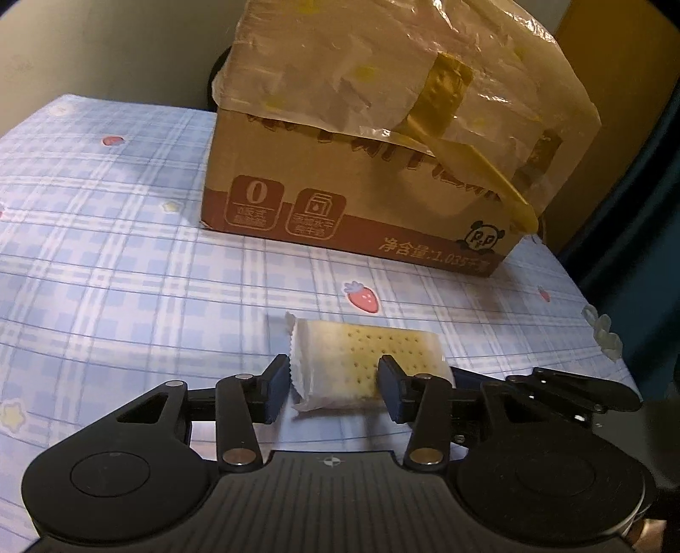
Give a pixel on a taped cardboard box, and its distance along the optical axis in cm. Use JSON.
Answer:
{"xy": [383, 170], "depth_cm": 20.4}

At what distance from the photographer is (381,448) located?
0.521 ft

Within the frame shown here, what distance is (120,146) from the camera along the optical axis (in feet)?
0.82

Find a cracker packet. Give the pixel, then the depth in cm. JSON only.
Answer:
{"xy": [361, 362], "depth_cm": 16.4}

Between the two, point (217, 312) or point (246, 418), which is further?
point (217, 312)

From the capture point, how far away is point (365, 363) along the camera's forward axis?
16.4 cm

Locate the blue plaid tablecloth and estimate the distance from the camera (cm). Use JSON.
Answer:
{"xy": [128, 277], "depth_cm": 16.7}

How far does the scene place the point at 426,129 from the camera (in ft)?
0.59

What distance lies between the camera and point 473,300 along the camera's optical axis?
11.53 inches

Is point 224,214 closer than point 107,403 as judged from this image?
No

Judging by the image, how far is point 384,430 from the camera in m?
0.17

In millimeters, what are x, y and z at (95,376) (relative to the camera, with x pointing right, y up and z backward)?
(-120, -45, -122)

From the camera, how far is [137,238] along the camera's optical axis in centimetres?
18.8

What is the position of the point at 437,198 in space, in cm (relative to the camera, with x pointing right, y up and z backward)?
(8.0, 6.8, -23.1)

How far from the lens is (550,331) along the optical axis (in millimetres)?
325

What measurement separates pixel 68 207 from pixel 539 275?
0.59 meters

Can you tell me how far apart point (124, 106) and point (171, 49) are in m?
0.94

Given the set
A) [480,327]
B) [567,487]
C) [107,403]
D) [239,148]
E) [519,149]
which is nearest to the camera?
[567,487]

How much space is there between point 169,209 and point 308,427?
18.7 centimetres

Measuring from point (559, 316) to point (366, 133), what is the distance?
37.7 centimetres
